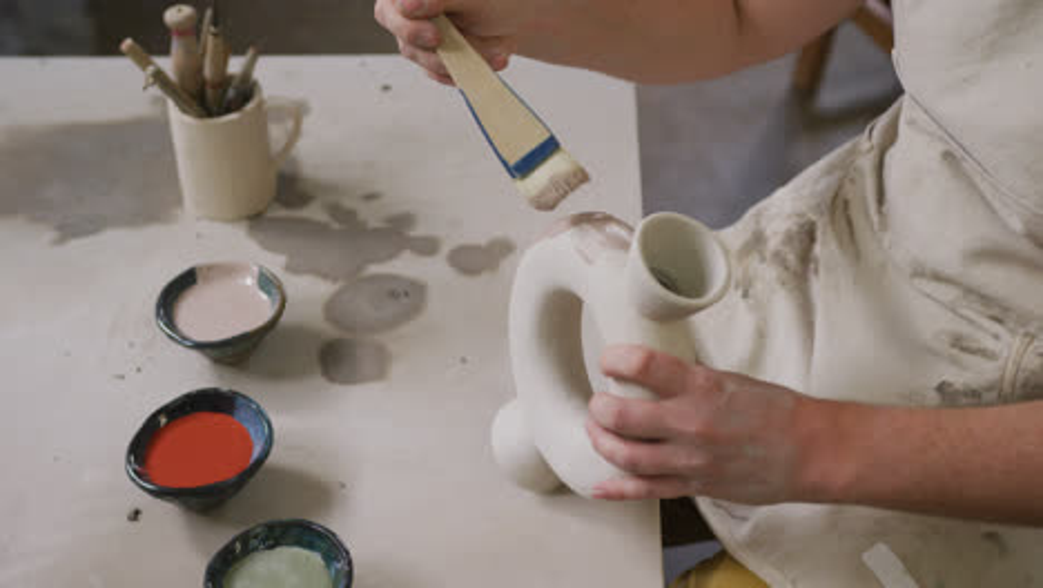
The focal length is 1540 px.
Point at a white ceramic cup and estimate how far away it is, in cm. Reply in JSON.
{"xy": [230, 159], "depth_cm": 123.0}
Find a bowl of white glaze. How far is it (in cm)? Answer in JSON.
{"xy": [221, 308], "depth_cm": 115.2}
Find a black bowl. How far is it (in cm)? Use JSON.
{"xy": [190, 406], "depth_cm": 105.5}
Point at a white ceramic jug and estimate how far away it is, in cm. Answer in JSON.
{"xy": [620, 312], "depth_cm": 93.0}
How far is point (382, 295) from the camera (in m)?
1.206
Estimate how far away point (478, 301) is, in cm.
120.4
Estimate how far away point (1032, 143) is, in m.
0.964
